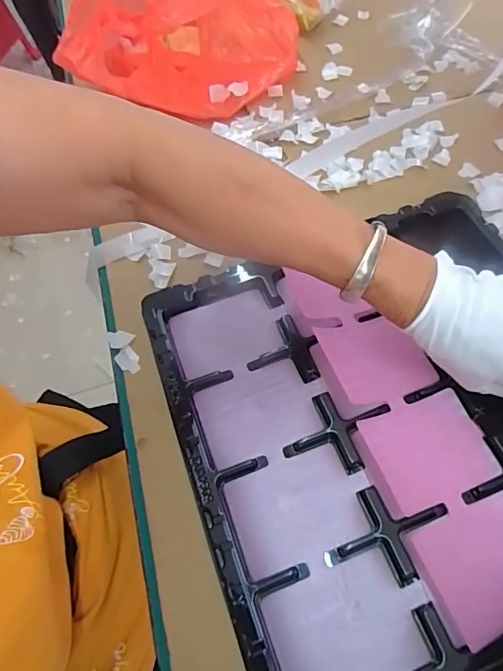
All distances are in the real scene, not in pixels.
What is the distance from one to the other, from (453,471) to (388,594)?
0.10m

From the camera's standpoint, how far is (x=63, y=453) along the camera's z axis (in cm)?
35.1

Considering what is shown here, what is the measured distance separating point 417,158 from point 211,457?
39.4 centimetres

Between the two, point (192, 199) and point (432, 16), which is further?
point (432, 16)

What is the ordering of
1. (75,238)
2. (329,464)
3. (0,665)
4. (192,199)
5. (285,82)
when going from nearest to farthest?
(0,665)
(192,199)
(329,464)
(285,82)
(75,238)

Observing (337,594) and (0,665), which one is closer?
(0,665)

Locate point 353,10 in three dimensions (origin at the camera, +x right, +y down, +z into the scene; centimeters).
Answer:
(15.1, -45.9, 68.8)

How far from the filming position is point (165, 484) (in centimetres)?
64.8

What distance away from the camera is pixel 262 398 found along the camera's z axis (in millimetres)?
384

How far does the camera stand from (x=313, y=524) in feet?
1.06

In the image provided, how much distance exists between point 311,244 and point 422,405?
15.0 cm

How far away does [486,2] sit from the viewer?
2.266ft

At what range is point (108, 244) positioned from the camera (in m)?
0.49

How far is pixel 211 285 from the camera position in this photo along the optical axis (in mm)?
443

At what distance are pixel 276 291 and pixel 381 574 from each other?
0.25 meters

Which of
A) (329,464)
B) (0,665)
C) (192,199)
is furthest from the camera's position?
(329,464)

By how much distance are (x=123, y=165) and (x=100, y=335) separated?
1.13 metres

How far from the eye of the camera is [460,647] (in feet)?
0.87

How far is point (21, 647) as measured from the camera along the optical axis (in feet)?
0.70

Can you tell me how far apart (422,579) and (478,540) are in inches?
1.82

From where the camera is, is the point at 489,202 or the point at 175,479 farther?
the point at 175,479

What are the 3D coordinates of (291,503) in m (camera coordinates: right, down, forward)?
(0.031, 0.125, 0.335)

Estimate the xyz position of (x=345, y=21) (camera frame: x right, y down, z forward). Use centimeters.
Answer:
(13.8, -44.1, 68.6)
